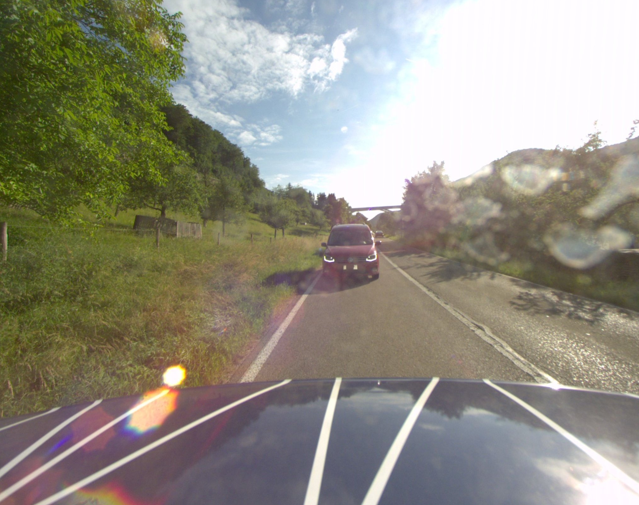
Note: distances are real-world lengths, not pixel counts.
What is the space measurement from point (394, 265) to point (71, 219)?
36.6ft

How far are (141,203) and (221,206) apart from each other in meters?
9.33

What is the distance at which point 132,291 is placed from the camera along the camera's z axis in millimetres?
6338

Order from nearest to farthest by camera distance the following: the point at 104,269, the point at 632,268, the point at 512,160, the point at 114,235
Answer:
the point at 104,269 < the point at 632,268 < the point at 114,235 < the point at 512,160

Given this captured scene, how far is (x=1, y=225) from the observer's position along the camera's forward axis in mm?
9181

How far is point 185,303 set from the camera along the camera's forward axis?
20.7 ft

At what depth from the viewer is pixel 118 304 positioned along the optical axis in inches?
191

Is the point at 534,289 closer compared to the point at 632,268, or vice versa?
the point at 534,289

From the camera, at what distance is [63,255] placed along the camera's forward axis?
6736 millimetres

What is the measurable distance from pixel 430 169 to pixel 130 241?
28.0 meters

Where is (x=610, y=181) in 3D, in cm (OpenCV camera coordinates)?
(1574, -381, 1417)

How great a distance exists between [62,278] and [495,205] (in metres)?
16.7

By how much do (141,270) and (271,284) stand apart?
3277 millimetres

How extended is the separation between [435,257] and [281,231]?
37.9 meters

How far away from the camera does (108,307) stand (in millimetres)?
4974

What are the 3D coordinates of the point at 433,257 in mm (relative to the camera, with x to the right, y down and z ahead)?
(6477, 259, 15729)

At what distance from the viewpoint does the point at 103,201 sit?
8.52m

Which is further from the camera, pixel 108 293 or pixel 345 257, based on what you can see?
pixel 345 257

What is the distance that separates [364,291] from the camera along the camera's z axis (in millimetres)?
7950

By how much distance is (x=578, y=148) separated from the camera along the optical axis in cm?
1405

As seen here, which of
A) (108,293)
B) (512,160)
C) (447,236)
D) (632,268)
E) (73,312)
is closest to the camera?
(73,312)

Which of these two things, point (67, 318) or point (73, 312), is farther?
point (73, 312)

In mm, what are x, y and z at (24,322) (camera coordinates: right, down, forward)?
(-4202, 987, 4537)
